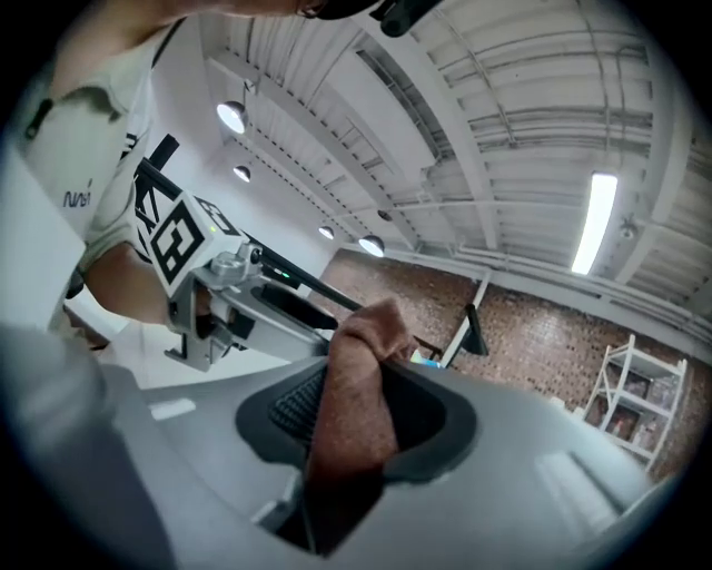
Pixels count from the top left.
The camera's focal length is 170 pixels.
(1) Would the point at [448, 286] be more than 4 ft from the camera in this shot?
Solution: Yes.
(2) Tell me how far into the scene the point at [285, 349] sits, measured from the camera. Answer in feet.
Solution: 0.4
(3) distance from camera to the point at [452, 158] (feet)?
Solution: 5.3
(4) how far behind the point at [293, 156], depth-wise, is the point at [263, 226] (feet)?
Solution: 5.3
